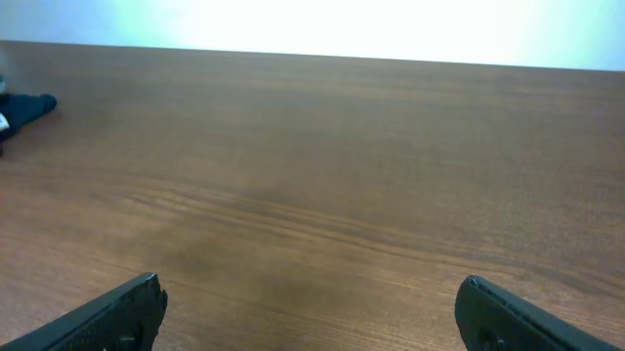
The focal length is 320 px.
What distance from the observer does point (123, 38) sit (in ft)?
2.27

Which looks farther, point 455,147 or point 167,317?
point 455,147

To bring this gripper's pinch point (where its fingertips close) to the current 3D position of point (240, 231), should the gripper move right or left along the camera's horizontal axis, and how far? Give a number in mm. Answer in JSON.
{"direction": "left", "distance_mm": 65}

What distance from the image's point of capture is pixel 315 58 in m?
0.60

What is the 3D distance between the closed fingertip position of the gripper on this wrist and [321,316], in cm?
15.6

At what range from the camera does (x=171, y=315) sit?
240mm

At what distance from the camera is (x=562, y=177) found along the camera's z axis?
0.33 metres

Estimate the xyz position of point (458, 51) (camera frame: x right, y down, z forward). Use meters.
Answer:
(0.253, -0.210, 0.535)

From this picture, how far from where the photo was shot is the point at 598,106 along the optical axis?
0.42 m

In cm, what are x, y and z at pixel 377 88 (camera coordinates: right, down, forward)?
(10.6, -13.5, 49.5)

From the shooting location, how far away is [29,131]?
17.92 inches

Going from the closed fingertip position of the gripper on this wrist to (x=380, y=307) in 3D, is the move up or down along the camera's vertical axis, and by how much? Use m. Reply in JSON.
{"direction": "down", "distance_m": 0.065}

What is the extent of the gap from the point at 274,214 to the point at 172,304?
0.384ft

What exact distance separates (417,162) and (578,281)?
0.568 ft

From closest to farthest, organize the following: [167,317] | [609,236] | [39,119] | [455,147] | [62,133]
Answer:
[167,317], [609,236], [455,147], [62,133], [39,119]

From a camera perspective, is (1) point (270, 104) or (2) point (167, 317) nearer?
(2) point (167, 317)

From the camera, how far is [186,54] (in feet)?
2.13

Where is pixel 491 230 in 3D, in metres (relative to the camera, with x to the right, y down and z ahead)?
(0.164, 0.051, 0.283)

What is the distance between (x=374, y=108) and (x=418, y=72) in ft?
0.47

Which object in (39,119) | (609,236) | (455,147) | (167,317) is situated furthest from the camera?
(39,119)

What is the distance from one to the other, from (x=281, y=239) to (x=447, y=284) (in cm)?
14.2

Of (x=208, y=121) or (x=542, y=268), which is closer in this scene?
(x=542, y=268)

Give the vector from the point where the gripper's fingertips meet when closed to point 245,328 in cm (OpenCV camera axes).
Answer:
(-4.7, 7.8, 13.5)

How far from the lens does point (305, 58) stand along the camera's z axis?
60.1 centimetres

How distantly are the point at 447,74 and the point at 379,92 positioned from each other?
0.13 metres

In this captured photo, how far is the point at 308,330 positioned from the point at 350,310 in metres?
0.03

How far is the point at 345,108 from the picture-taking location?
45.5 centimetres
